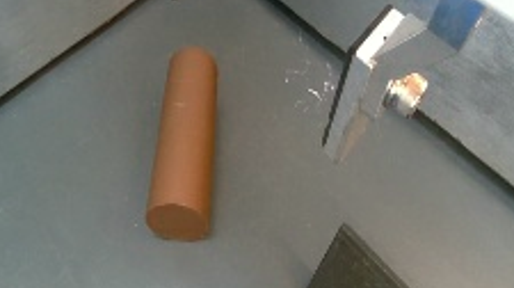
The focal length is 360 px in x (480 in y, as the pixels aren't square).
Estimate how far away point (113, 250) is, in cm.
24.1
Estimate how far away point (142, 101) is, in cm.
30.0
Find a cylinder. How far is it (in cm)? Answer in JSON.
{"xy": [179, 200], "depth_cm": 21.3}
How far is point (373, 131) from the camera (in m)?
0.287
